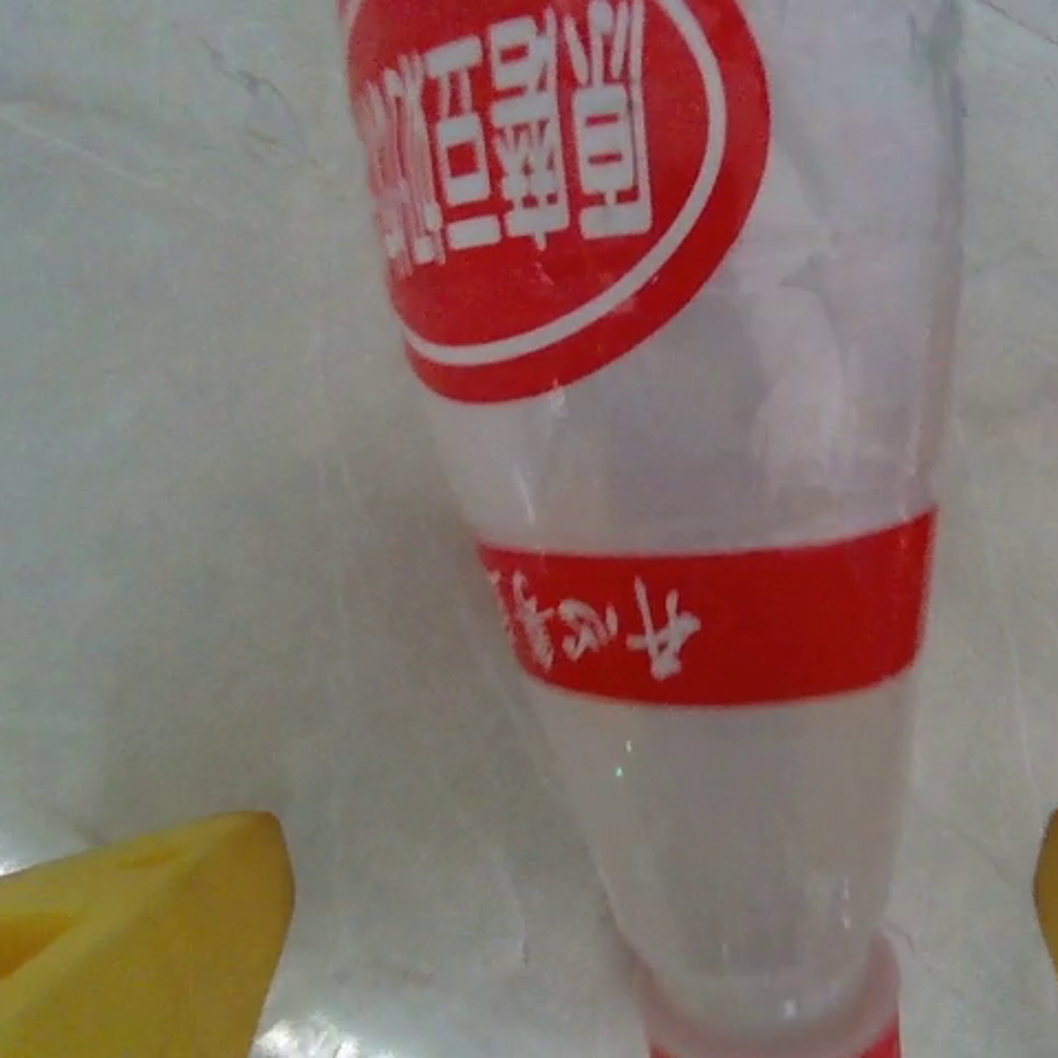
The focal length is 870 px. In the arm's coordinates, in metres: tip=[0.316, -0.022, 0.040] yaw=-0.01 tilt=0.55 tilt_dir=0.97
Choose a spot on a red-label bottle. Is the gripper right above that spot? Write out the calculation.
Red-label bottle: pixel (668, 552)
Where the gripper would land: (662, 859)
Offset right in the picture ~ -0.007 m
Offset up in the picture ~ 0.034 m
Picture right, in the arm's axes = (cos(yaw), sin(yaw)) = (cos(-0.01), sin(-0.01)) = (1.000, -0.010)
Picture up, in the arm's axes = (-sin(yaw), cos(yaw)) = (0.010, 1.000)
Move = offset right * picture right + offset up * picture up = -0.007 * (1.000, -0.010) + 0.034 * (0.010, 1.000) = (-0.007, 0.034) m
Goal = tip + move = (0.316, -0.022) + (-0.007, 0.034) = (0.309, 0.012) m
Length of the move = sqrt((-0.007)**2 + 0.034**2) = 0.035 m
Lined up (within 0.02 m)? 0.035 >= 0.02, so no
